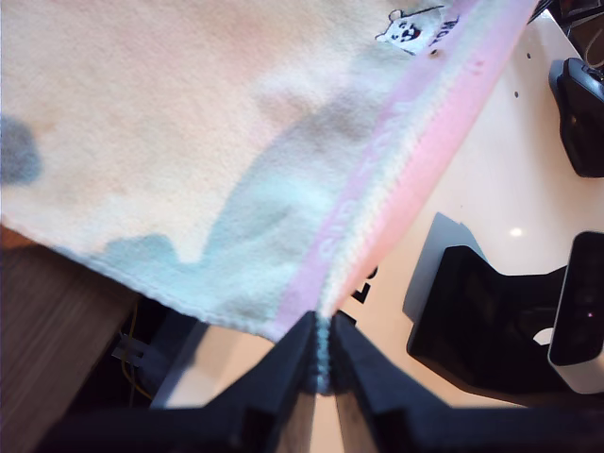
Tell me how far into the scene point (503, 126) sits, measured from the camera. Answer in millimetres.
361 mm
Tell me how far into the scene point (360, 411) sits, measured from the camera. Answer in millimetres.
83 mm
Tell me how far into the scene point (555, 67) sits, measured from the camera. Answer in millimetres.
422 mm
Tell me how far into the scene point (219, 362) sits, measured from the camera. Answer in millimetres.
206 mm
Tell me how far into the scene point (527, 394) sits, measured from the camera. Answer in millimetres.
247 mm
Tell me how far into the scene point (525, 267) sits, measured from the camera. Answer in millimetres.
357 mm
